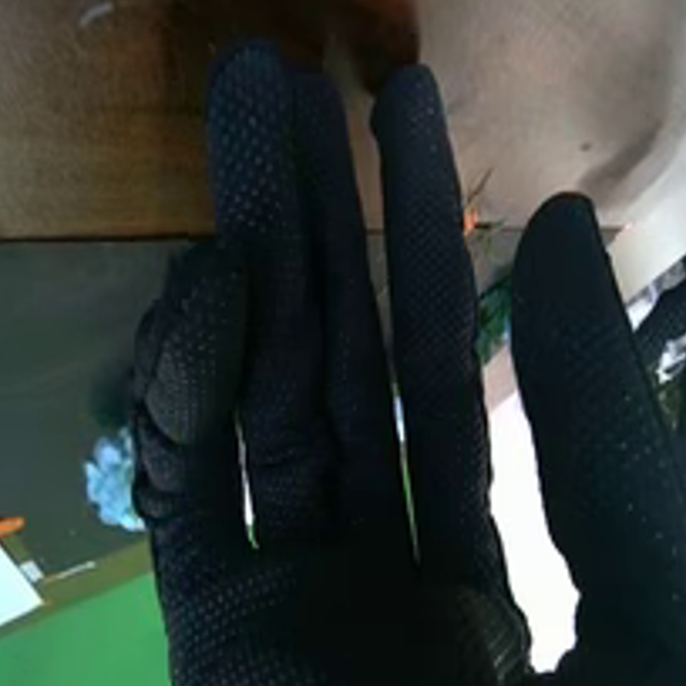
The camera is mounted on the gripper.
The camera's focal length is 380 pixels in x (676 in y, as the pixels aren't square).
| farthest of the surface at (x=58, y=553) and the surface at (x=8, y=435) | the surface at (x=58, y=553) |
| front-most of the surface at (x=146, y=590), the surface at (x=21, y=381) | the surface at (x=21, y=381) |
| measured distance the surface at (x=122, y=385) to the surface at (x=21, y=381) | 0.04 metres |
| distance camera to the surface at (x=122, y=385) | 0.19 metres |
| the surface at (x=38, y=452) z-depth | 0.19 metres |
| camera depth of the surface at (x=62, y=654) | 1.04 metres |
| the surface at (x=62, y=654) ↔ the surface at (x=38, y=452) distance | 1.13 metres |
